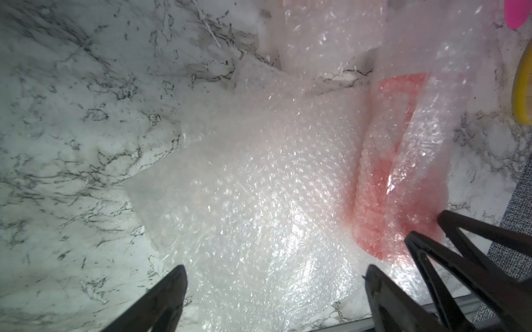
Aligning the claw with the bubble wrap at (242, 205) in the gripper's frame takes 1.2 in to the left and 1.3 in down.
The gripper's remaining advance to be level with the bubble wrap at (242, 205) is 3.8 in.
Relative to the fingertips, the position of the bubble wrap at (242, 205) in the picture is higher.
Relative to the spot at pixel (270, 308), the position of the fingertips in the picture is higher.
